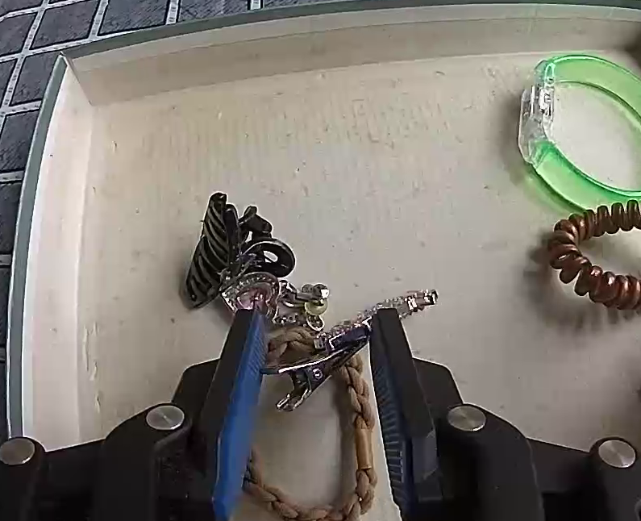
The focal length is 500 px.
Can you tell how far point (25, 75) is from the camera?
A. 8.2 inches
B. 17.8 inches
A.
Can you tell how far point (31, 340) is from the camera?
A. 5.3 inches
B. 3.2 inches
A.
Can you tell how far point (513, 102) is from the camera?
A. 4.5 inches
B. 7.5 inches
B.
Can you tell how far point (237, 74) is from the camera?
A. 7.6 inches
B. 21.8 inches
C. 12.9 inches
A.
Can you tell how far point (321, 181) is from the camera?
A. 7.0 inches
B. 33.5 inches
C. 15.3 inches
A.
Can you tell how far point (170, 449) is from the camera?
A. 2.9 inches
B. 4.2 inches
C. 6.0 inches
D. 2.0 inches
A.
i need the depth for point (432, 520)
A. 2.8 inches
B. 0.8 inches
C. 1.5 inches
A.
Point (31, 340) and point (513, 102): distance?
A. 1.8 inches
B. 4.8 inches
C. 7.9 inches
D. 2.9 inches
C.
